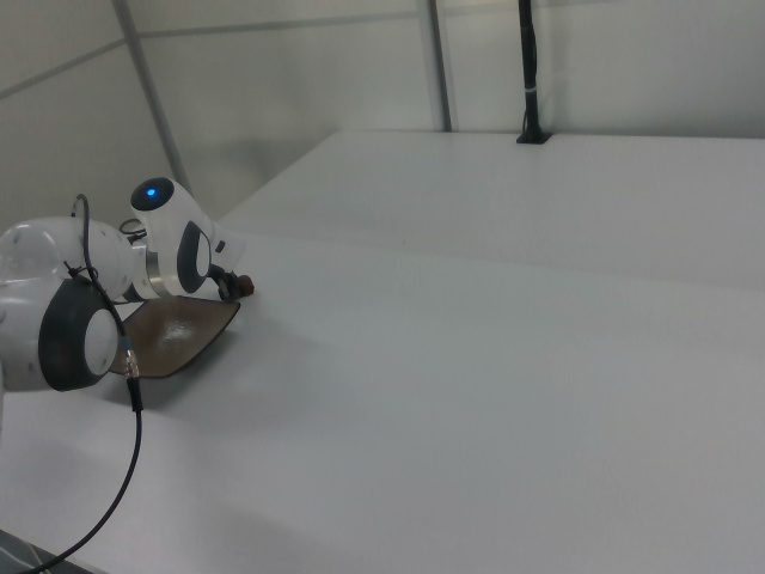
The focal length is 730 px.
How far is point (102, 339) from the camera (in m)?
0.736
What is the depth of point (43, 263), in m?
0.778
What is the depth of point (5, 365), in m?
0.712
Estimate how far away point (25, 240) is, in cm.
78.0
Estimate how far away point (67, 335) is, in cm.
70.8
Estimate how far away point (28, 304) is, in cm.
72.3
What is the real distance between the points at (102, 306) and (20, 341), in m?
0.083
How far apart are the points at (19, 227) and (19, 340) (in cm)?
14.9
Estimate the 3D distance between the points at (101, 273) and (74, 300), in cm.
11.7
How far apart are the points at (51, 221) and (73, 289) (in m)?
0.112
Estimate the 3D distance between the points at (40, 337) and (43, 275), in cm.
9.6
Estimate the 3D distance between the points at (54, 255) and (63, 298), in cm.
7.6
